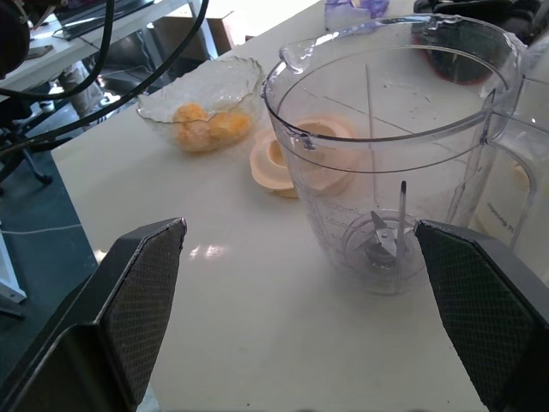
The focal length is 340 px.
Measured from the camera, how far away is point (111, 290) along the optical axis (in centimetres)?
6.0

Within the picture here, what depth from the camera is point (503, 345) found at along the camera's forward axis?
0.208ft

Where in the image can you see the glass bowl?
(206,95)

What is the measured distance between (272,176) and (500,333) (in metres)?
0.32

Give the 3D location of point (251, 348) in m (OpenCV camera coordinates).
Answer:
(-0.016, 0.117, 0.276)

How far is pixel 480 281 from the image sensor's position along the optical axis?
2.73 inches

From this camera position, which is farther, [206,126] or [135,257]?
[206,126]

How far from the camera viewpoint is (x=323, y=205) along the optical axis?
19.3cm

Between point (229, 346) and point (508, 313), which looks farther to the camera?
point (229, 346)

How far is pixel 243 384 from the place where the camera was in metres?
0.26

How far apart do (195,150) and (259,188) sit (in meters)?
0.12

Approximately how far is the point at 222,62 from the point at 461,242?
506 mm

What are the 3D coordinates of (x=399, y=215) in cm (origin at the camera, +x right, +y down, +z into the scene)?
(6.5, 0.5, 17.3)

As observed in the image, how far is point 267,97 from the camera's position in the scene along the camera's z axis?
180 millimetres

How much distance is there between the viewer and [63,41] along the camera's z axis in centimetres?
114.7

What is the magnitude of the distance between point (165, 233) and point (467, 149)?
12.2cm

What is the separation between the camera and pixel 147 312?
71mm

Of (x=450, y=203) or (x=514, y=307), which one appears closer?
(x=514, y=307)
